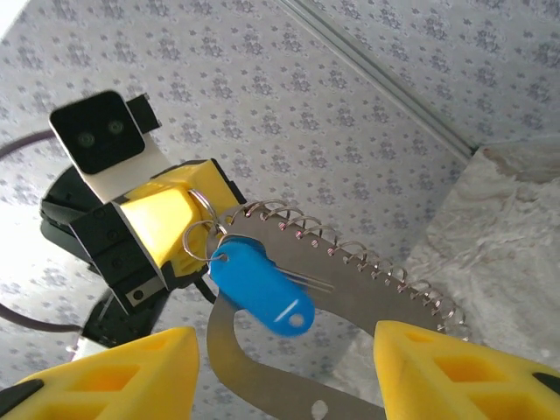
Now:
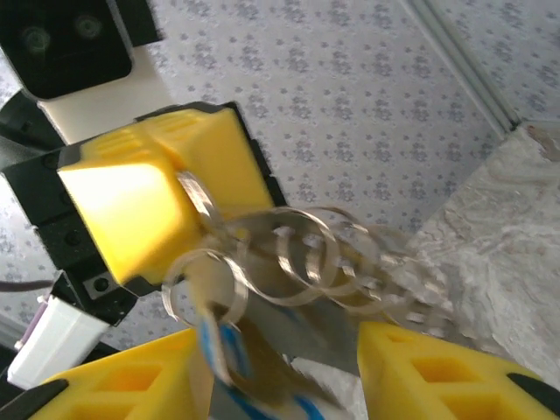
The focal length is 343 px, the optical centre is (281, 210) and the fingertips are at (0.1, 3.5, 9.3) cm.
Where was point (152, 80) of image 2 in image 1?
[157, 154]
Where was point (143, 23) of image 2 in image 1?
[148, 118]
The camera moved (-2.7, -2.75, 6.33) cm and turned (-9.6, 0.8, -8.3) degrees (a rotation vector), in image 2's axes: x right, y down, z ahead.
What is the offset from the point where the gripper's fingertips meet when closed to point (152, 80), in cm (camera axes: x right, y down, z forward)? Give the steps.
Same point in image 1: (157, 154)
Lens distortion: small
Without the rotation = (157, 154) rotated by (9.6, -0.8, 8.3) degrees = (160, 73)
Shift in x = 160 − 152 = 8 px, too small to triangulate
Depth by eye ≈ 15.1 cm
Right of the camera = (x − centre x) × depth / focal length = (152 − 281) × 15.1 / 343 = -5.7 cm
Down from the camera = (y − centre y) × depth / focal length = (80 − 210) × 15.1 / 343 = -5.7 cm
Offset = (right, down, depth) − fingertips = (-5.7, -5.7, 15.1) − (0.1, 3.5, 9.3) = (-5.8, -9.2, 5.8) cm
Between the fingers? no
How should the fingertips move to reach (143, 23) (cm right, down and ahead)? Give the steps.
Same point in image 1: (148, 118)
Lens distortion: too large to triangulate
Depth by eye ≈ 14.4 cm
Right of the camera = (x − centre x) × depth / focal length = (143 − 281) × 14.4 / 343 = -5.8 cm
Down from the camera = (y − centre y) × depth / focal length = (23 − 210) × 14.4 / 343 = -7.9 cm
Offset = (right, down, depth) − fingertips = (-5.8, -7.9, 14.4) − (0.1, 3.5, 9.3) = (-5.9, -11.4, 5.1) cm
Between the fingers? no
